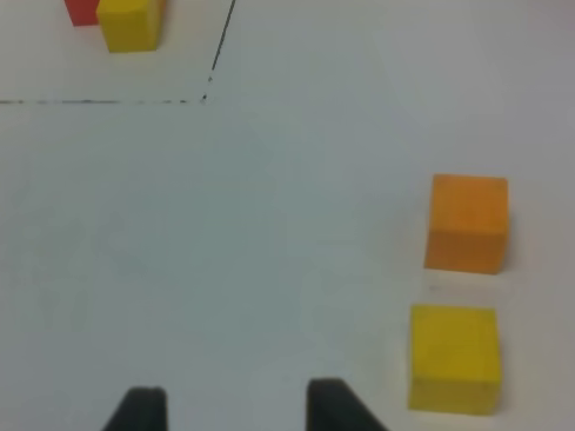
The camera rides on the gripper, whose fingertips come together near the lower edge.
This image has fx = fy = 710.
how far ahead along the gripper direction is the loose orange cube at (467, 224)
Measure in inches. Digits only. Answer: 10.4
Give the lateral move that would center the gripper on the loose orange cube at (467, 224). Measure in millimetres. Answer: right: 142
